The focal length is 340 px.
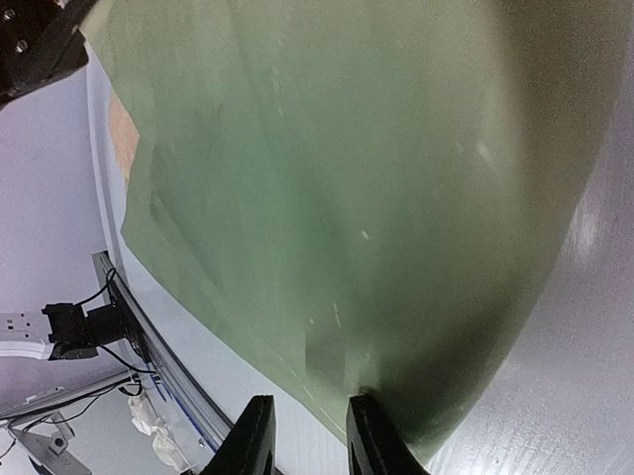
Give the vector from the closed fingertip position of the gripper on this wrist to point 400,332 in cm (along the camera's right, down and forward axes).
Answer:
(2.5, -2.3, 0.5)

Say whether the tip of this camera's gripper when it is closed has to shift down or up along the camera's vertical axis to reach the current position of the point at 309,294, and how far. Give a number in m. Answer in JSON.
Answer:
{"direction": "up", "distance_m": 0.029}

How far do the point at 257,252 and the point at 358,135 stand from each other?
0.079 metres

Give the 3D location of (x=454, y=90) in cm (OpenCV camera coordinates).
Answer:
(3.3, -3.4, 6.9)

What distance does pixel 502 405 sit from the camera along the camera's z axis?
7.8 cm

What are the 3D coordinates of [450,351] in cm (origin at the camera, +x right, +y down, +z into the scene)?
(3.9, 3.2, 8.7)

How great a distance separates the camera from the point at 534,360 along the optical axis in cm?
6.9

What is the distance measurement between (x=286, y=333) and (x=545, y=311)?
11.2 centimetres

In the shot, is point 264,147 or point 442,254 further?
point 264,147

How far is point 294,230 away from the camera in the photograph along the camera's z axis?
0.127 meters

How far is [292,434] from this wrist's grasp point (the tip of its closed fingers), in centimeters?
11.1

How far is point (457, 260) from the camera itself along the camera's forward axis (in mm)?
80

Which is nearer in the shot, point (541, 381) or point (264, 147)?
point (541, 381)

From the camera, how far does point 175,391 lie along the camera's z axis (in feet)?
1.209

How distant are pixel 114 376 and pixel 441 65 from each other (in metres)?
0.882

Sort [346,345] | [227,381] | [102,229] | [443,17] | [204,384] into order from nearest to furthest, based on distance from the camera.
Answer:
[443,17]
[346,345]
[227,381]
[204,384]
[102,229]

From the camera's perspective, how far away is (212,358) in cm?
25.0

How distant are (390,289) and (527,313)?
41 millimetres

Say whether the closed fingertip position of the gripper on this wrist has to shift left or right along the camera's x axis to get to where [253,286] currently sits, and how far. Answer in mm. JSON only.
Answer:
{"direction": "left", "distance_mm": 30}

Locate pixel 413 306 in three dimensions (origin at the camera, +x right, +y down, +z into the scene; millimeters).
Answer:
(30, 20, 93)

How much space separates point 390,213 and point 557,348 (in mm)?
57

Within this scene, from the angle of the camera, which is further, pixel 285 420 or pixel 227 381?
pixel 227 381

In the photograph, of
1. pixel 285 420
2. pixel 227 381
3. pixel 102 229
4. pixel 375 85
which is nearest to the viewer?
pixel 375 85

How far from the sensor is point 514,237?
67 millimetres

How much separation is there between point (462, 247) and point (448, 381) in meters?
0.042

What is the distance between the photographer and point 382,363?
10.8 centimetres

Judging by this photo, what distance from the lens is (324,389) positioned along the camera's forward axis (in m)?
0.139
